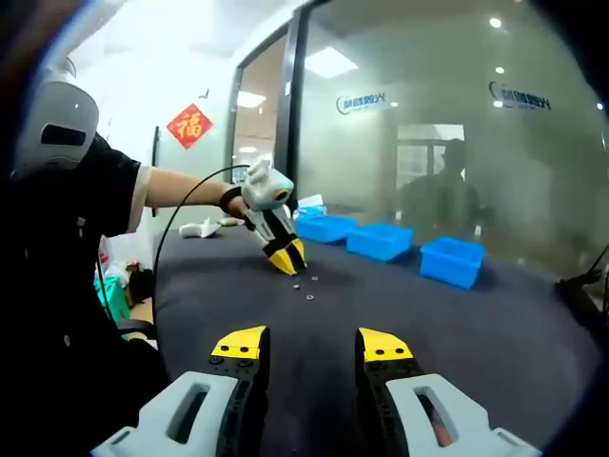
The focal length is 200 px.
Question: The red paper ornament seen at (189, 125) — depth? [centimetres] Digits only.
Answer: 134.4

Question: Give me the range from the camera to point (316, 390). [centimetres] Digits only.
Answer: 12.1

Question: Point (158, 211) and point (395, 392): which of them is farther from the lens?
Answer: point (158, 211)

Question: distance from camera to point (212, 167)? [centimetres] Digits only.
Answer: 158.8

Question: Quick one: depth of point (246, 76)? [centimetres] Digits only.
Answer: 144.5

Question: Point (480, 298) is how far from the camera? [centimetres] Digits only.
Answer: 23.4

